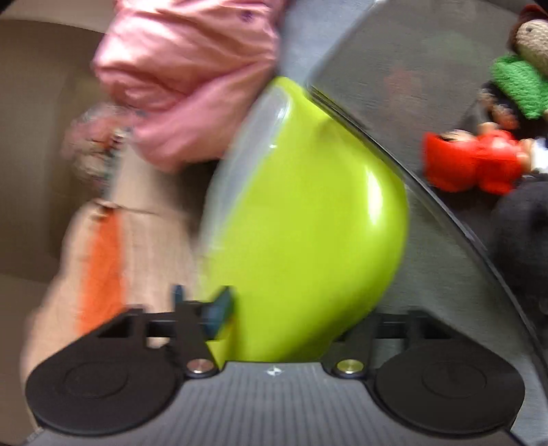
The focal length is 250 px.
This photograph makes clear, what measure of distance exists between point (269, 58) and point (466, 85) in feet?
0.99

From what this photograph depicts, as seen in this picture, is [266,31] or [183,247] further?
[183,247]

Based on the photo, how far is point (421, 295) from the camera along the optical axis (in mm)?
166

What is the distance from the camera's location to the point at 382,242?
77 mm

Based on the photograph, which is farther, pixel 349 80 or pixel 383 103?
pixel 349 80

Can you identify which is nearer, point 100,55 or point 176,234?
point 100,55

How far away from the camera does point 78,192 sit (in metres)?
1.48

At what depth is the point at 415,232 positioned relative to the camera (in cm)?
18.0

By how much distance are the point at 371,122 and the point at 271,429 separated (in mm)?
261

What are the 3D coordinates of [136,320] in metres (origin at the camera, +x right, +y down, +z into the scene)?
(-0.049, 0.030, 0.076)

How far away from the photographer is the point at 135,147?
498 millimetres

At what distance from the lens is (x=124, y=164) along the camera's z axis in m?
0.82

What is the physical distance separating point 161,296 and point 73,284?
26.5cm

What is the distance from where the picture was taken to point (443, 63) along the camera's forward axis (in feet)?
0.55

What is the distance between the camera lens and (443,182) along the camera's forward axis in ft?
0.49

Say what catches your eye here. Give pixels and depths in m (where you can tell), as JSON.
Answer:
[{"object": "clear-walled bin", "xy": [428, 103]}, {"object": "pink garment", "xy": [192, 75], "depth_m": 0.349}, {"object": "orange strip", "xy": [103, 247], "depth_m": 0.532}, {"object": "lime-green case", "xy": [308, 233]}, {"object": "green knitted doll", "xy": [521, 86]}]

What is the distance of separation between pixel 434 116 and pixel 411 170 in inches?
2.29

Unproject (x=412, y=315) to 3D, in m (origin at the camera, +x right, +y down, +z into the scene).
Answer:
(0.049, 0.029, 0.081)
